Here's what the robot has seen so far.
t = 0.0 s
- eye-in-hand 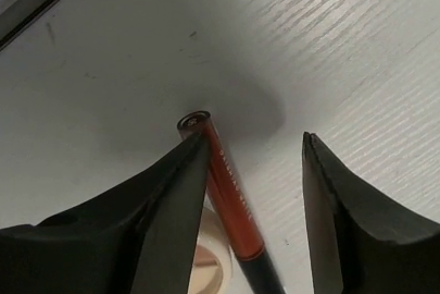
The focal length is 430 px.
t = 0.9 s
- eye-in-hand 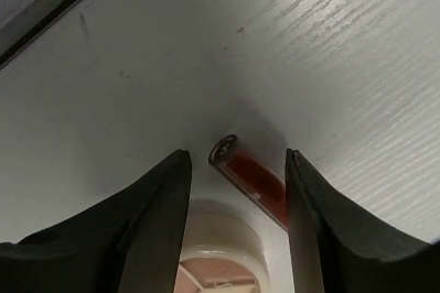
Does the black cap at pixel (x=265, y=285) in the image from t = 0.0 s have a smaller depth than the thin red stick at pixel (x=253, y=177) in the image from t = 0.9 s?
Nope.

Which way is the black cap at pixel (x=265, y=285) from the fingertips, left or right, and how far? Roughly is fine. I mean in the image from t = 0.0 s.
Right by 4 millimeters.

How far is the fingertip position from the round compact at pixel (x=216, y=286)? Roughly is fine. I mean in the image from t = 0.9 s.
Around 49 millimeters.

